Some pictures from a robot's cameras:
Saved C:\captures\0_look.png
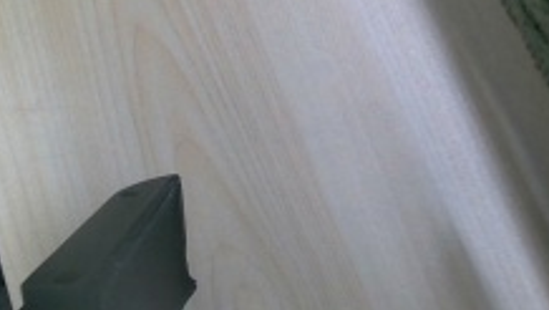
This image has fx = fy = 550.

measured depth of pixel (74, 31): 8 inches
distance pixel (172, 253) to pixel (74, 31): 5 inches
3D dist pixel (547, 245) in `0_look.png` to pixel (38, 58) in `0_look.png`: 7 inches
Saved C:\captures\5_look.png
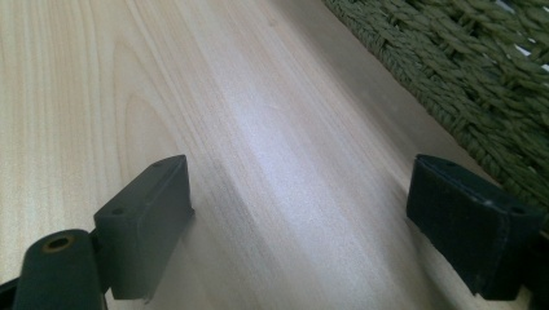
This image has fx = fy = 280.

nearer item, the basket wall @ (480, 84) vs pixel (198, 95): The basket wall @ (480, 84)
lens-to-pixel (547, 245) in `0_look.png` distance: 6 inches
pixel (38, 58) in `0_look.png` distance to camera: 8 inches
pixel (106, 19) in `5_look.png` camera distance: 6 inches
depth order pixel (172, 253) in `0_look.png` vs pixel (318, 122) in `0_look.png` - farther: Pixel (318, 122) in `0_look.png`
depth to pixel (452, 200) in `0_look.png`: 6 inches
